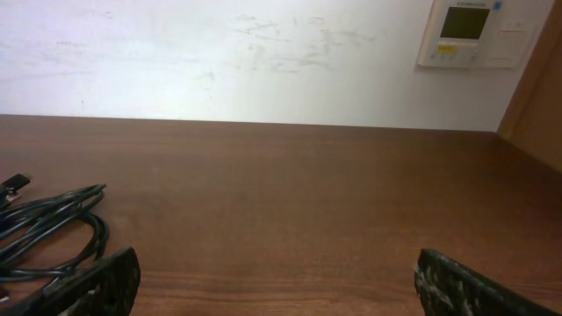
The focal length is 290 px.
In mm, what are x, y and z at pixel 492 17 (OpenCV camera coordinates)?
(399, -262, 526)

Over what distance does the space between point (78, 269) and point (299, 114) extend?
467 mm

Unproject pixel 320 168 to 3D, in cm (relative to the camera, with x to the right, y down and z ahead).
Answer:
(6.9, 1.8, 47.5)

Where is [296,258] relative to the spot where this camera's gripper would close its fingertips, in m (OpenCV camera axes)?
(0.019, 0.075, 0.213)

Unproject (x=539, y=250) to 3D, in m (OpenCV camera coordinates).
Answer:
(0.314, 0.112, 0.340)

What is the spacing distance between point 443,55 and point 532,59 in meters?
0.199

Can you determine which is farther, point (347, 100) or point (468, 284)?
point (347, 100)

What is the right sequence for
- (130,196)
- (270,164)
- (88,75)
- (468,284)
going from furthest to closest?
(88,75) > (270,164) > (130,196) > (468,284)

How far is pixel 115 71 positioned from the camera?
554 mm

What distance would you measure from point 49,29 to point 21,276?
1.502 ft

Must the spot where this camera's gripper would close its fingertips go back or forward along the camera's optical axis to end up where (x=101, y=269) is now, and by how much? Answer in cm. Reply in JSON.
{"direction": "back", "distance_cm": 1.9}

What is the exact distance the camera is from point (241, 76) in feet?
1.880

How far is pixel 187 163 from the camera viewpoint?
1.513ft

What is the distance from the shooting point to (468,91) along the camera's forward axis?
0.613 meters

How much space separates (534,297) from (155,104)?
649mm

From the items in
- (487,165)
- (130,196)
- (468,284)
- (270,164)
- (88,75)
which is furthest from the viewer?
(88,75)

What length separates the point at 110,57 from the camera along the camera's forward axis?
0.541 metres

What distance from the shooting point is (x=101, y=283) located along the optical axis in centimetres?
7.5

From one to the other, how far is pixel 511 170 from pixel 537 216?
0.136 metres

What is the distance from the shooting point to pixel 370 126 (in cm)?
64.0

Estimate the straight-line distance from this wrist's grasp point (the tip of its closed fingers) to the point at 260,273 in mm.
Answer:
212

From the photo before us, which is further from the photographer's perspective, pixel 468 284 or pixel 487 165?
pixel 487 165

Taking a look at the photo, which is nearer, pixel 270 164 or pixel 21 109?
pixel 270 164

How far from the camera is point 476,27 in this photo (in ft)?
1.746

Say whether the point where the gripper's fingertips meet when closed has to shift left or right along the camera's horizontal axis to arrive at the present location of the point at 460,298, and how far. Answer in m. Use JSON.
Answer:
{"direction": "right", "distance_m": 0.047}

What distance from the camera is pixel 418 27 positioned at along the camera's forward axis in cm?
54.1

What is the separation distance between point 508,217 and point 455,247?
0.126 m
